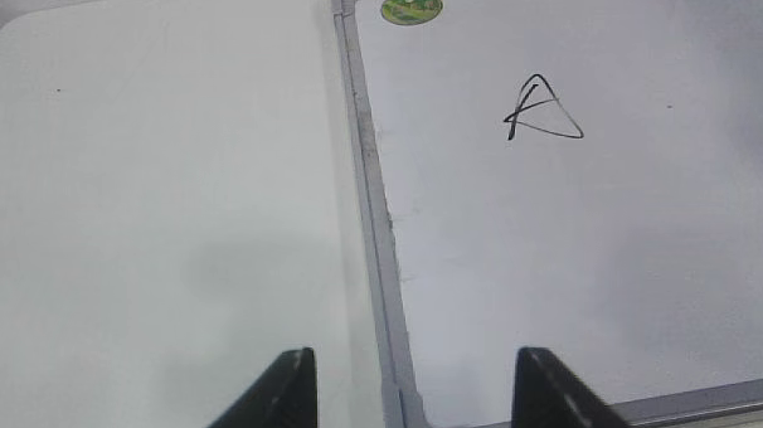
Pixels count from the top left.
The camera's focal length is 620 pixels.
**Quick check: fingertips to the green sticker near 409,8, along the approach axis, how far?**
38.4 centimetres.

